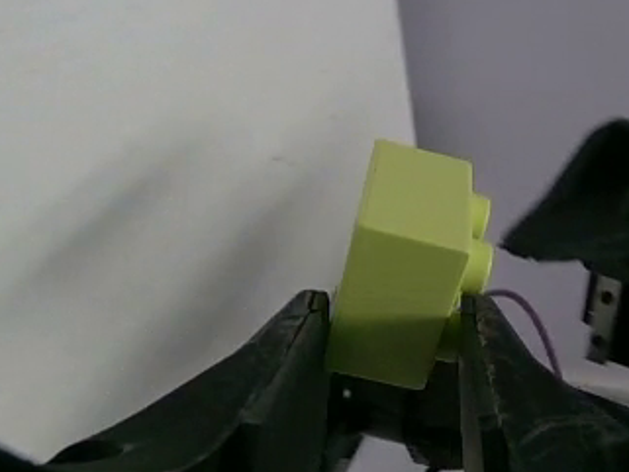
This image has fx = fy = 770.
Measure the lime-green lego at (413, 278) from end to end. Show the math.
Real span ≈ 4.3 cm
Edge pixels: (387, 384), (445, 156)
Span in pixels = √((445 − 387)² + (384 − 156)²) = 235 px
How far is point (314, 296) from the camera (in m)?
0.142
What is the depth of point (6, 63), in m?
0.310
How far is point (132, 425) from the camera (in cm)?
8.3
